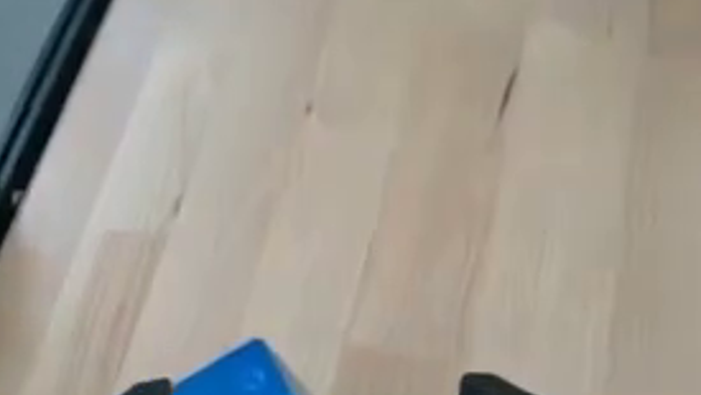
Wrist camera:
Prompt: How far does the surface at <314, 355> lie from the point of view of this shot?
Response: Maybe 32.2 cm.

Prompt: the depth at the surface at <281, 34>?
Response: About 42.5 cm from the camera.

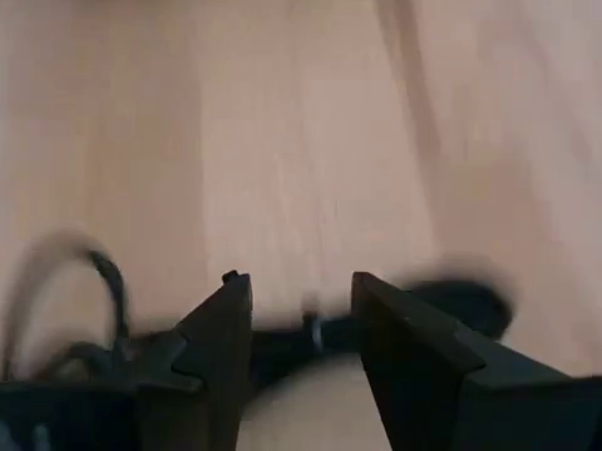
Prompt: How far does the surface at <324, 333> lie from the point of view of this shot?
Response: Maybe 15.1 cm.

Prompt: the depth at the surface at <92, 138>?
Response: About 18.4 cm from the camera.

